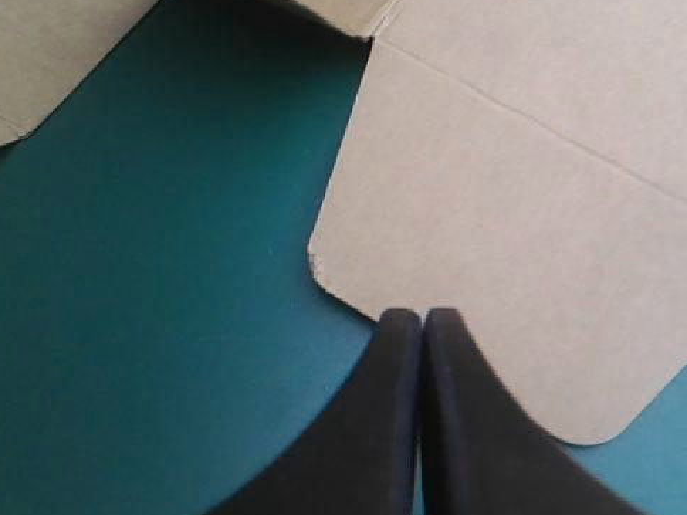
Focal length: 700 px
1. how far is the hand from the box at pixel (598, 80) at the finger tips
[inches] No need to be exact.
about 8in
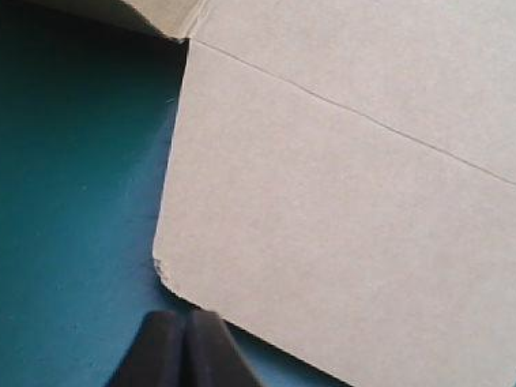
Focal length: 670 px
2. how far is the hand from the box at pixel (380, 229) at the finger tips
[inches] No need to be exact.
about 6in
